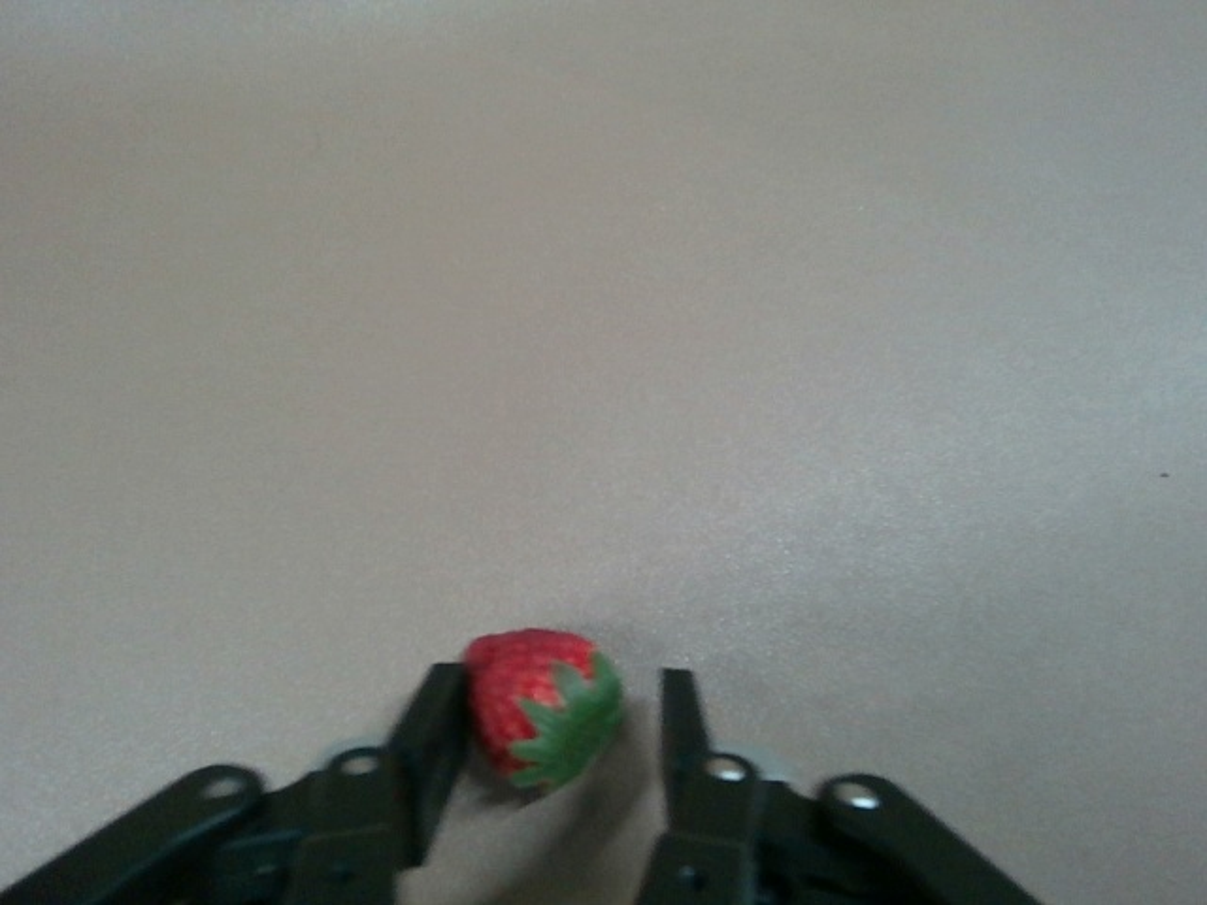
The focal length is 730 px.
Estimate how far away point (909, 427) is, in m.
0.206
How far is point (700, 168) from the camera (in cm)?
23.3
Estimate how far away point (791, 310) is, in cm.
21.6
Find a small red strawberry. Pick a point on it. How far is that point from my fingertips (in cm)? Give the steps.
Where the fingertips would meet: at (563, 736), depth ≈ 16.4 cm
Small red strawberry: at (547, 692), depth ≈ 14.3 cm
Ahead = object depth - fingertip depth = 14.3 - 16.4 = -2.1 cm
Right of the fingertips ≈ -0.2 cm
Down from the fingertips ≈ -1.7 cm
Straight-line distance = sqrt(ahead^2 + right^2 + down^2) = sqrt((-2.1)^2 + (-0.2)^2 + (-1.7)^2) = 2.7 cm
